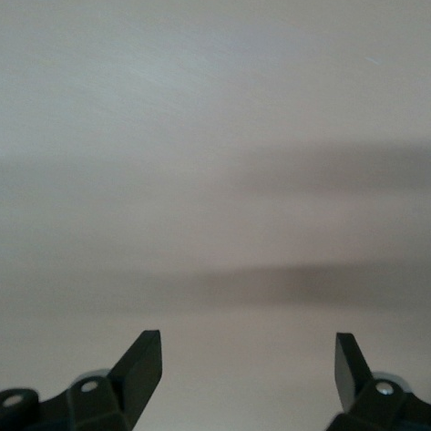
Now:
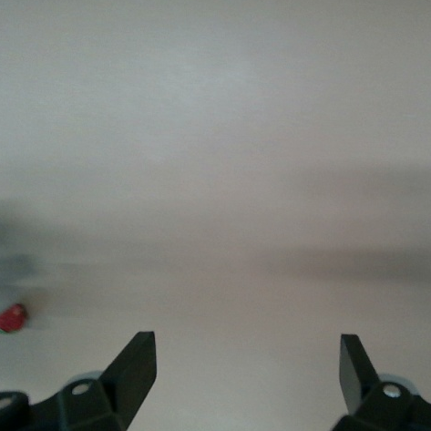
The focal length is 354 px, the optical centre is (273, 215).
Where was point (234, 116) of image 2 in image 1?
[94, 79]
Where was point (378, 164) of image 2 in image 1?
[321, 145]
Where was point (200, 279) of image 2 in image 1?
[77, 327]
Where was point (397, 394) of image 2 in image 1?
on the gripper
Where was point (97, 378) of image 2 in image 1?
on the gripper
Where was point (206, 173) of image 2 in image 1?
[63, 172]
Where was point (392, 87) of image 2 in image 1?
[334, 21]
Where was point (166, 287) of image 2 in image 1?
[30, 341]
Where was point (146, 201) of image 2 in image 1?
out of view
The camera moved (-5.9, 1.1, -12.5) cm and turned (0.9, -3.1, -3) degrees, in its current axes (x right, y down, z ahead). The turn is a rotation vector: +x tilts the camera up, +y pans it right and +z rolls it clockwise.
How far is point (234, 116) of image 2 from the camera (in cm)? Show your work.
Match in image 1: (94, 79)
Lens distortion: small
Corrected for the turn = (94, 79) rotated by (-0.9, 3.1, 3) degrees = (125, 80)
Disparity in x = 125 - 234 = -109 px
Pixels from centre = 125 - 273 = -148 px
Depth = (focal length · move right - pixels from centre · move ahead) / disparity = (354 · (-5.9) - (-148) · (-12.5)) / (-109) = (-2088.6 - 1850) / (-109) = -3938.6 / (-109) = 36.1 cm
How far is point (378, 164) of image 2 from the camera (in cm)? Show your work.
Match in image 1: (321, 145)
Lens distortion: small
Corrected for the turn = (321, 145) rotated by (-0.9, 3.1, 3) degrees = (344, 153)
Disparity in x = 344 - 378 = -34 px
Pixels from centre = 344 - 273 = 71 px
Depth = (focal length · move right - pixels from centre · move ahead) / disparity = (354 · (-5.9) - 71 · (-12.5)) / (-34) = (-2088.6 - (-887.5)) / (-34) = -1201.1 / (-34) = 35.3 cm
